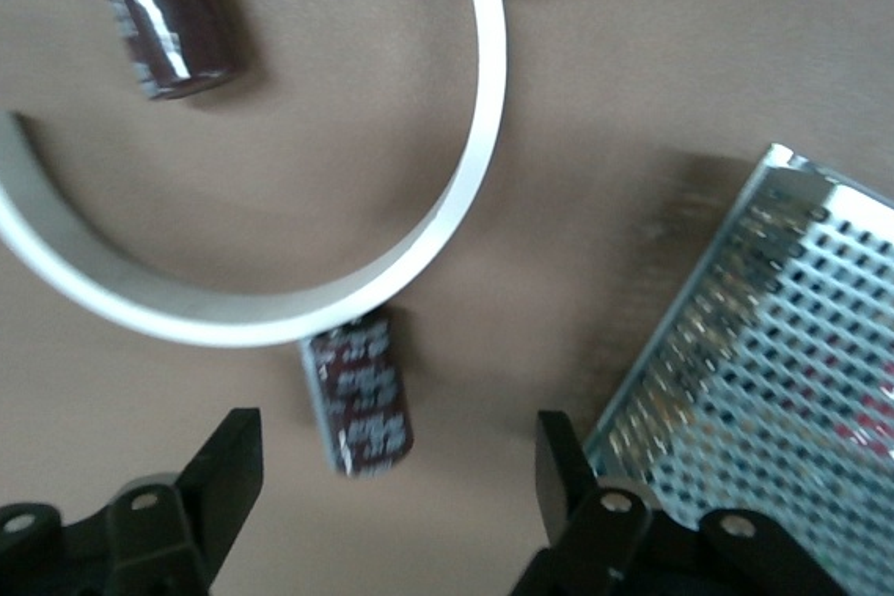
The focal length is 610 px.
Query: The small dark cylindrical capacitor: how wide? (in cm) Number only.
Result: 2.8
Query: What is the longest dimension of the small dark cylindrical capacitor? (in cm) Number only.
Result: 4.8
Query: how far away is the small dark cylindrical capacitor at (x=357, y=397) from the white clamp at (x=242, y=299)
(in cm) Number only.
Result: 5.2
Query: How far back from the lens is the white clamp? (in cm) Number only.
Result: 20.2
